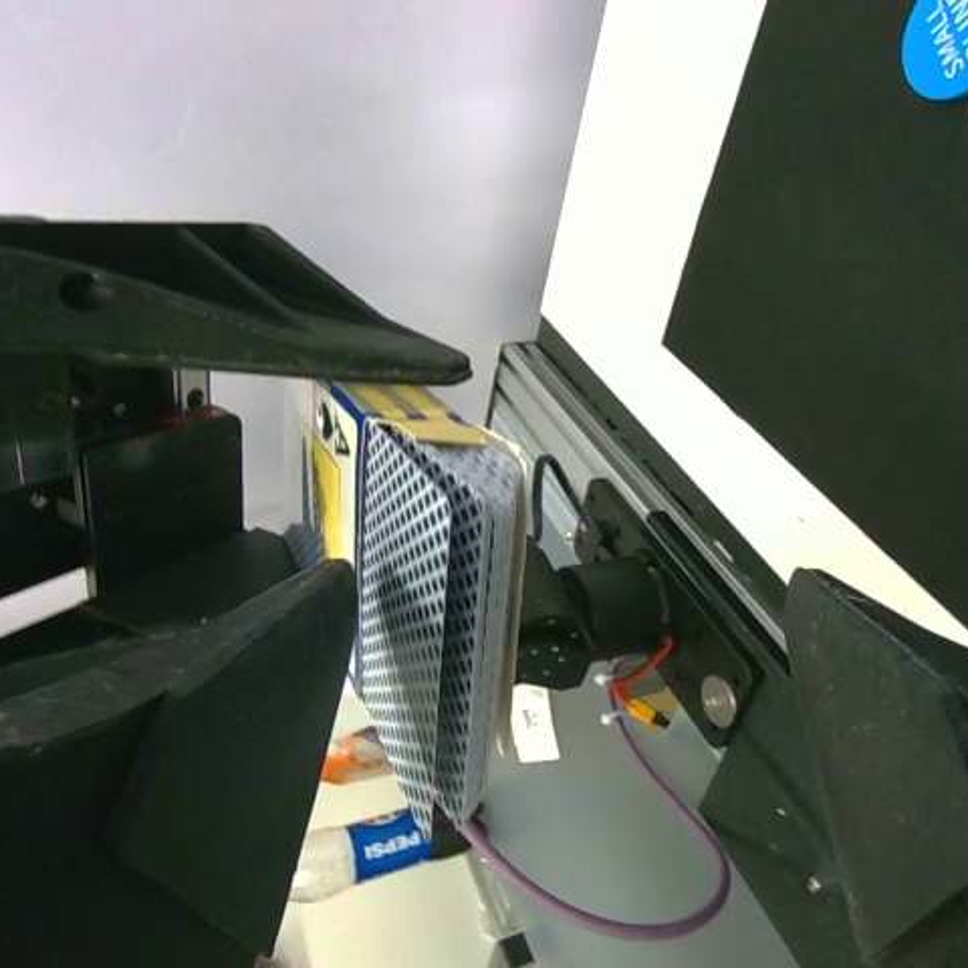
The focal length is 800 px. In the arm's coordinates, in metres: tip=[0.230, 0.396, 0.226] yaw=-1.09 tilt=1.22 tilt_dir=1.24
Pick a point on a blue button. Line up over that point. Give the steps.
Blue button: at (960, 41)
Going straight down, the gripper lands at: (570, 581)
Offset right in the image: about -0.085 m, after correcting for the viewing angle (in raw pixels, the point is right of the landing spot)
Offset up in the image: about 0.170 m
Image right, in the arm's axes = (cos(yaw), sin(yaw)) = (cos(-1.09), sin(-1.09)) = (0.462, -0.887)
Image up, in the arm's axes = (-sin(yaw), cos(yaw)) = (0.887, 0.462)
Move = offset right * image right + offset up * image up = -0.085 * (0.462, -0.887) + 0.170 * (0.887, 0.462) = (0.112, 0.154) m
Target = tip + move = (0.230, 0.396) + (0.112, 0.154) = (0.342, 0.550) m
Distance to move = sqrt(0.112^2 + 0.154^2) = 0.190 m
Lined up before the move (within 0.02 m)? 0.190 >= 0.02, so no
